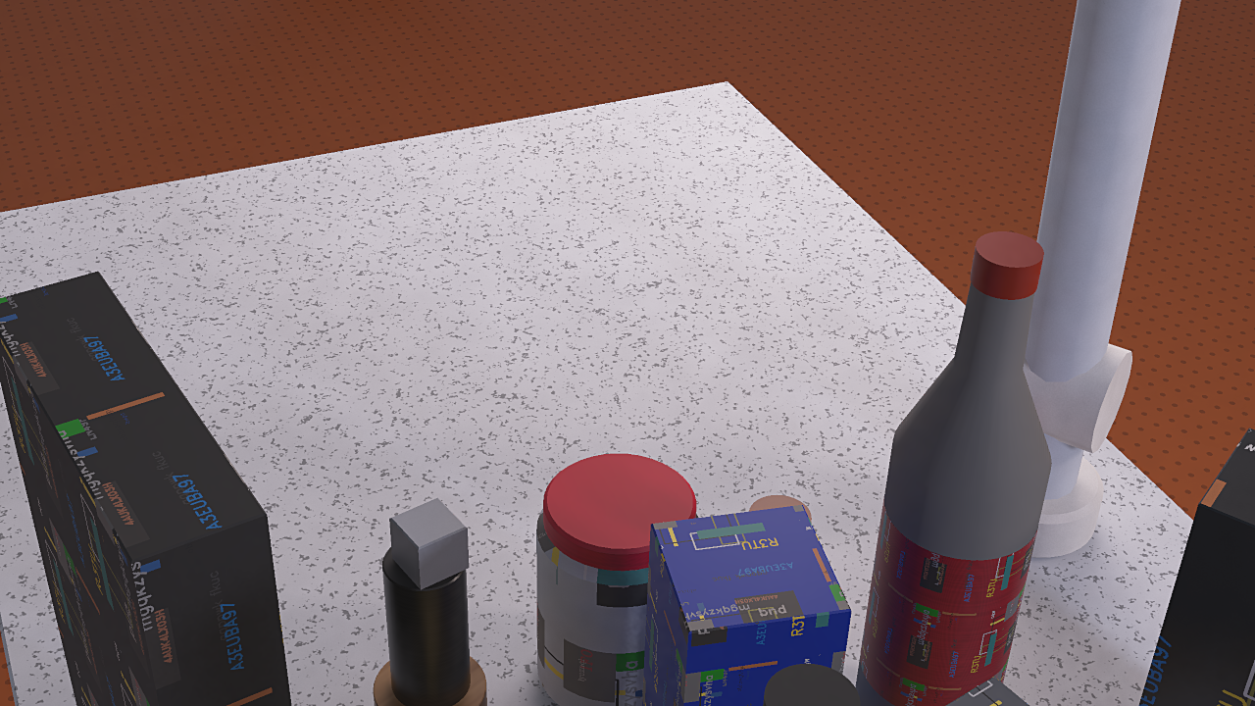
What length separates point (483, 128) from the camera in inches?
57.49

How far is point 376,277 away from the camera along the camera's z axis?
1265 mm

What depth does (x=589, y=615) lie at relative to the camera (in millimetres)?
863

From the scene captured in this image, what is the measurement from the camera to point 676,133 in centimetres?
146.3

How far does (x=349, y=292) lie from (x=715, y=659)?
2.064 feet

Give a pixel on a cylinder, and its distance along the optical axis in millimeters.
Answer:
(426, 637), 810 millimeters

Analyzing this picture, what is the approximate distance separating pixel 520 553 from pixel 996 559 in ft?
1.07

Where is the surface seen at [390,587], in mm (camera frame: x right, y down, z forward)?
(-112, 111, 800)

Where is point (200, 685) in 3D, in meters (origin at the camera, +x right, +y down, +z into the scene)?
(-0.162, 0.126, 0.638)

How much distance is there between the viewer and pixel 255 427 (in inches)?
43.91

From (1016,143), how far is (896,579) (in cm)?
253.0

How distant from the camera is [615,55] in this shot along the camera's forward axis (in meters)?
3.50

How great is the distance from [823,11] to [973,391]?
304.6 cm

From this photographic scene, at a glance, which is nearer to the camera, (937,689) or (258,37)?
(937,689)

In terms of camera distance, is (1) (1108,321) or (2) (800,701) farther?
(1) (1108,321)

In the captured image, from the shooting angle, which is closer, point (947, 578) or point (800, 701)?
point (800, 701)

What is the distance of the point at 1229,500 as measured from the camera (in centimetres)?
76.1

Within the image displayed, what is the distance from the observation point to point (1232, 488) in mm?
768

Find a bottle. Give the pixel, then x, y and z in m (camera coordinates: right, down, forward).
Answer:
(961, 502), at (0.155, 0.070, 0.784)
